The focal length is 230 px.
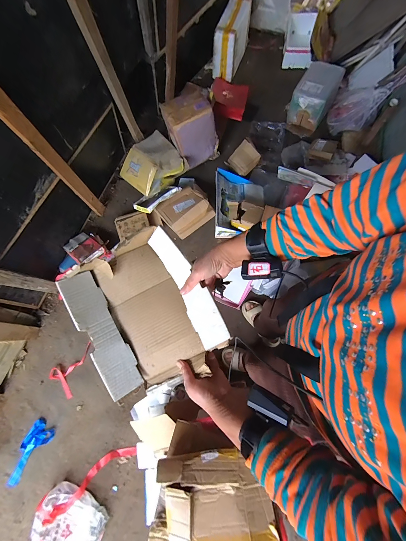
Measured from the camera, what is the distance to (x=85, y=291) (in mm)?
483

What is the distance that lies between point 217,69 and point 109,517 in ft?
9.233

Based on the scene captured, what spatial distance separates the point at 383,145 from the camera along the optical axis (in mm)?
1492

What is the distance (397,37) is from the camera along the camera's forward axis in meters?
1.390

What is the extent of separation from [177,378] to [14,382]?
1254mm

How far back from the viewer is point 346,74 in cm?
162.5

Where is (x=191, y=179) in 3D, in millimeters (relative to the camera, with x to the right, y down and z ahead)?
(-76, -618, 1532)

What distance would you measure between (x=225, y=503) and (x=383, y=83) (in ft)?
7.159

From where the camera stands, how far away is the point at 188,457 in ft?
2.486

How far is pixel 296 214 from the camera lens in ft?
1.177

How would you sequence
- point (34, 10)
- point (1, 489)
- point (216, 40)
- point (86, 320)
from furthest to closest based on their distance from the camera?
1. point (216, 40)
2. point (1, 489)
3. point (34, 10)
4. point (86, 320)

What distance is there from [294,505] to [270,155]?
1691 mm

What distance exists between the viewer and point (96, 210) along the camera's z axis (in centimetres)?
139.8

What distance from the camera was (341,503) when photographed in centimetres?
23.5

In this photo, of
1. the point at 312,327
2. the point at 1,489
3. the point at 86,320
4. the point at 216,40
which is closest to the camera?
the point at 312,327

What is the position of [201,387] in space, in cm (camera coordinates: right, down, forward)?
(-0.3, 22.3, 43.0)

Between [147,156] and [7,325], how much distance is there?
1162 millimetres

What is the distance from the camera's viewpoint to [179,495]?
728 mm

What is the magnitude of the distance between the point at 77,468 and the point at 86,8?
79.97 inches

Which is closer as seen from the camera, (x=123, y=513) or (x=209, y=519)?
(x=209, y=519)

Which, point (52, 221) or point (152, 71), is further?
point (152, 71)

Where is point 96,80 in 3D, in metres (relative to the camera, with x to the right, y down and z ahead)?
(-0.513, -0.914, 1.091)

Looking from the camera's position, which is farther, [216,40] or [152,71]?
[216,40]
